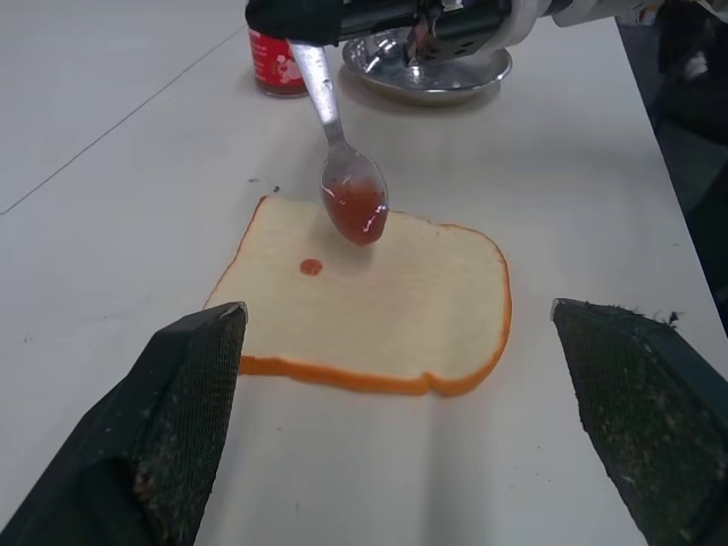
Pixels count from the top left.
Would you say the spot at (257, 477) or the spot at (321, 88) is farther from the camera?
The spot at (321, 88).

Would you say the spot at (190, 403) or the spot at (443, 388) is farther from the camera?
The spot at (443, 388).

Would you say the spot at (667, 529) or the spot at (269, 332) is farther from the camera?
The spot at (269, 332).

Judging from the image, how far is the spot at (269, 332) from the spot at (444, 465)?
9.0 cm.

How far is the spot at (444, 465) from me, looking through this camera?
16.6 cm.

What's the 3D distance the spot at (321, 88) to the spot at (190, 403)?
15.6 cm.

